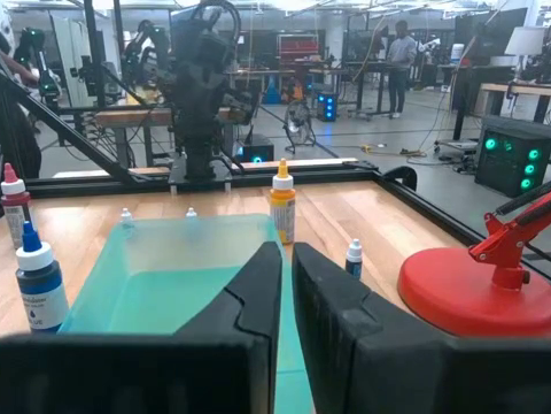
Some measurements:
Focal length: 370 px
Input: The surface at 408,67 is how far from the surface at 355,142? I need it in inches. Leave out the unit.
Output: 50.1
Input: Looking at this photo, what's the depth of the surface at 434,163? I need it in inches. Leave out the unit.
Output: 169.9
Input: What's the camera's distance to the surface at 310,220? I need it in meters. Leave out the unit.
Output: 0.617
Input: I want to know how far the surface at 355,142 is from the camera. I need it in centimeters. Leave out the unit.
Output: 400.7
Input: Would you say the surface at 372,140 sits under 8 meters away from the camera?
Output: Yes.
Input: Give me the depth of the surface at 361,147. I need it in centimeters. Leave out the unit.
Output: 386.8
